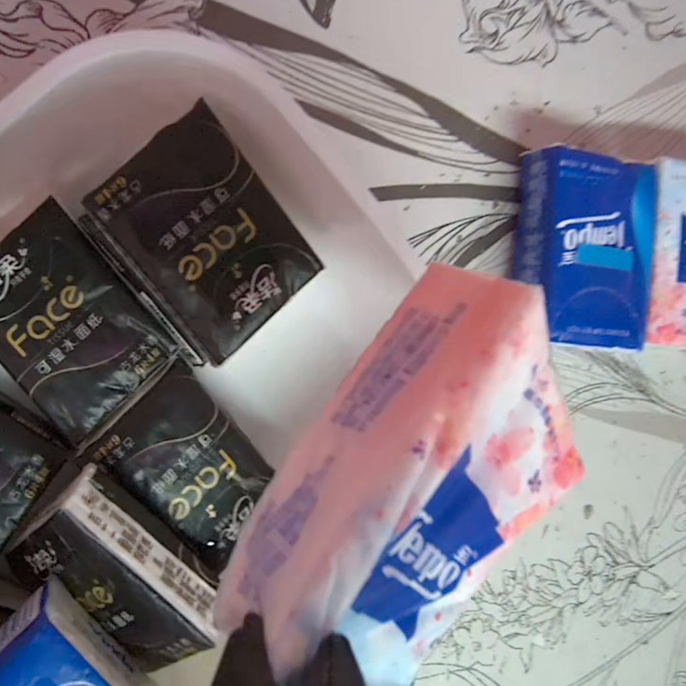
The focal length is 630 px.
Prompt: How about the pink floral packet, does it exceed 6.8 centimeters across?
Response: no

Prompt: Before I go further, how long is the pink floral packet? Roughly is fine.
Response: 6 centimeters

